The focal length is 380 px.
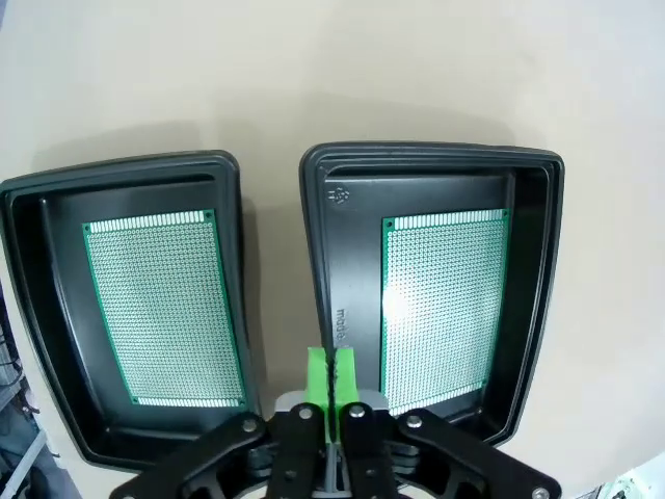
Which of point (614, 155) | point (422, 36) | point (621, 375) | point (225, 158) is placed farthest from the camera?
point (621, 375)

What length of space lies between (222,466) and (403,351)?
0.121 metres

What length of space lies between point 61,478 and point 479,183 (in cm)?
222.6

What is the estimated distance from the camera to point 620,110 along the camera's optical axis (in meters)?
0.186

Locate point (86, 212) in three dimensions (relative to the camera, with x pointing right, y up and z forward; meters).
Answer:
(-0.133, 0.023, 0.172)

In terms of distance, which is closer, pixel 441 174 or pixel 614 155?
pixel 441 174

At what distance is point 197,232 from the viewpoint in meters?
0.180

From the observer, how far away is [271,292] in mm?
199

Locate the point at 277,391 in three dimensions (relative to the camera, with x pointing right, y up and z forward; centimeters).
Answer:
(-3.3, -8.4, 21.8)

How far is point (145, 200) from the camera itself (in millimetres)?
174

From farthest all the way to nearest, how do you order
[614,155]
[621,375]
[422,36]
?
[621,375] > [614,155] > [422,36]

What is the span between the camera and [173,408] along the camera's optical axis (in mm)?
213

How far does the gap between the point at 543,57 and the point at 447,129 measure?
8.1 cm

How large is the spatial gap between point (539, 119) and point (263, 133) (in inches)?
6.09

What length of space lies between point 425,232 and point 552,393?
0.193 m

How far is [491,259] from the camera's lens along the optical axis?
0.600 ft

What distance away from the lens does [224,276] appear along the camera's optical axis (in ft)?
0.625

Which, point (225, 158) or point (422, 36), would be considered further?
point (422, 36)

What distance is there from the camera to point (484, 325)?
19.4 centimetres

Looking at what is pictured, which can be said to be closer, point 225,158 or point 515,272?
point 225,158

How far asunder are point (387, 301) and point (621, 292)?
0.203 meters

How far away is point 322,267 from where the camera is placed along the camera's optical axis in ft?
0.430

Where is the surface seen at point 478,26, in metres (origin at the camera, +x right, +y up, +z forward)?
(0.079, 0.124, 0.166)
